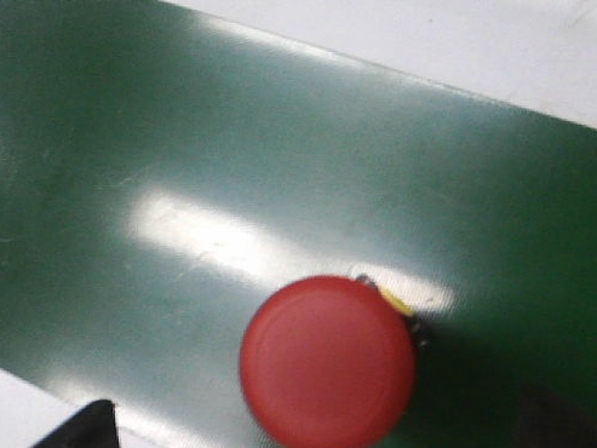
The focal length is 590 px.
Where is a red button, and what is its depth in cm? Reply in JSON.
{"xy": [328, 357], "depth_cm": 12.8}
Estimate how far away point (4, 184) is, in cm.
23.0
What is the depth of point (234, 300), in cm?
20.8
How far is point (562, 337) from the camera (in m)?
0.188
